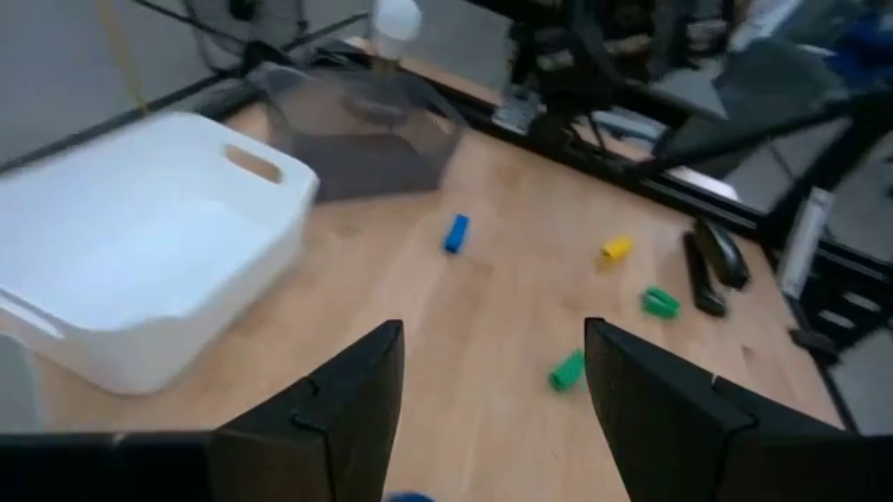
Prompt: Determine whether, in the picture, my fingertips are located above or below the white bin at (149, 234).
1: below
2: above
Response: 1

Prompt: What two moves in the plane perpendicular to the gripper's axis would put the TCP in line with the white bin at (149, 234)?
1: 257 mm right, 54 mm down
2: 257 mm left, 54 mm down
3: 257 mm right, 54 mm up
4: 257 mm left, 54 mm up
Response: 2

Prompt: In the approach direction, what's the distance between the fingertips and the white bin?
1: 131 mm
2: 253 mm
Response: 2

